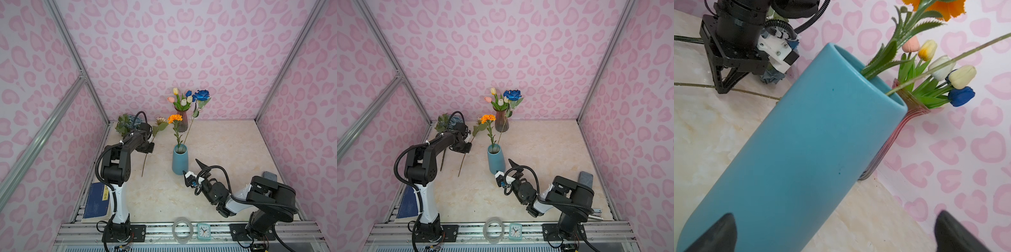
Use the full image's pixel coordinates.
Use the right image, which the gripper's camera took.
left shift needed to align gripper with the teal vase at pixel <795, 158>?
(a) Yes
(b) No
a
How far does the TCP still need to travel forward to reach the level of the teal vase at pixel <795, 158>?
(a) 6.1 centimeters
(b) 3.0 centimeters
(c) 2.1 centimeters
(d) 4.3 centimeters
d
